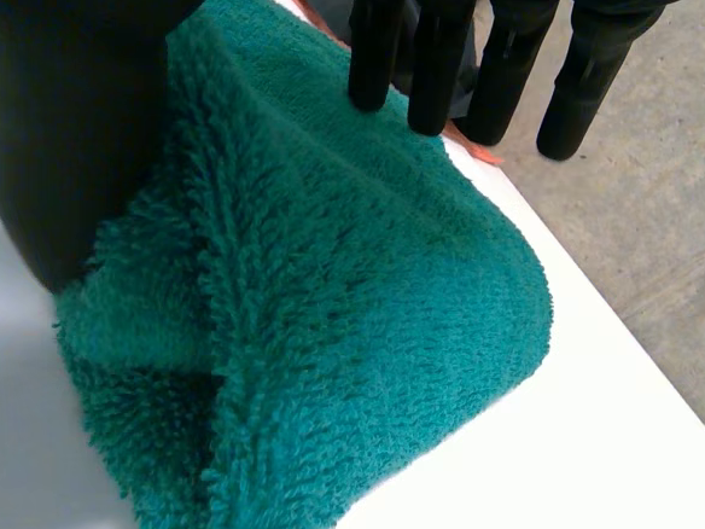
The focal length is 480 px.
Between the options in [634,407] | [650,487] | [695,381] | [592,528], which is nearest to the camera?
[592,528]

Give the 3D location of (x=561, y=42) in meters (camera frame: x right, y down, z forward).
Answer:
(0.322, -0.340, 0.712)

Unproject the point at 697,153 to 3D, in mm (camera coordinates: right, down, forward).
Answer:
(430, -138, 576)

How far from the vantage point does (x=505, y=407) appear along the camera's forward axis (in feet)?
0.70

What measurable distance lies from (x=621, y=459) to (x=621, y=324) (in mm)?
369

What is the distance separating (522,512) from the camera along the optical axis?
174 millimetres

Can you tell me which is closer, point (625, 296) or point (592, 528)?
point (592, 528)

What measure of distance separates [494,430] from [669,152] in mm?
573

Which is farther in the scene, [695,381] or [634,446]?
[695,381]

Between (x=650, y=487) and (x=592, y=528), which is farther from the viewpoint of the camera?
(x=650, y=487)

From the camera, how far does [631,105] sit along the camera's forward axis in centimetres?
63.4

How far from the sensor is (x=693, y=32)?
595 millimetres

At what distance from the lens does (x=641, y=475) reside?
0.900 feet

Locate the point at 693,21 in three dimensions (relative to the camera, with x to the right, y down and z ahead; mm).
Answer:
(443, -316, 597)

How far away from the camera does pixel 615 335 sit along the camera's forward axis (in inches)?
19.99

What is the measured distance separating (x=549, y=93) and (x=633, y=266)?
292mm

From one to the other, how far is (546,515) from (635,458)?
5.63 inches

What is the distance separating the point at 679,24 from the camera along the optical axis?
608mm

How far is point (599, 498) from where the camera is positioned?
22.0 centimetres

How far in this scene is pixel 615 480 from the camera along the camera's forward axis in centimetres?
24.5

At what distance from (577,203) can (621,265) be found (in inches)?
4.17

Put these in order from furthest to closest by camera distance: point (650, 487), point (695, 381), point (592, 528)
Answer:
1. point (695, 381)
2. point (650, 487)
3. point (592, 528)

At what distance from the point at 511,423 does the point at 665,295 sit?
49.1 centimetres
